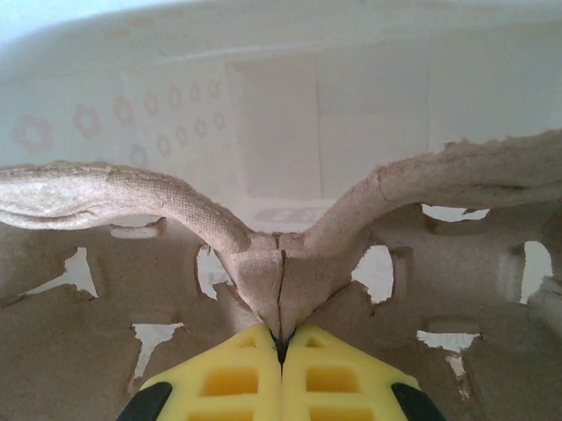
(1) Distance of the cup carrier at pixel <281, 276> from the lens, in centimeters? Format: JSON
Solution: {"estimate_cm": 8.9}
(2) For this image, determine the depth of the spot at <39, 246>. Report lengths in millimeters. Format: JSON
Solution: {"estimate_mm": 114}
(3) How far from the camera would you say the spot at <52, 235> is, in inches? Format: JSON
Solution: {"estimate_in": 4.5}
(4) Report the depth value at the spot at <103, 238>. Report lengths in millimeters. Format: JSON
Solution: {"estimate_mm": 118}
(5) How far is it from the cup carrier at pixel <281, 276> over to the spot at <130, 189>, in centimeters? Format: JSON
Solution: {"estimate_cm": 4.3}
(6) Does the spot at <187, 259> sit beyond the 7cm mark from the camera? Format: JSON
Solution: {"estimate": true}
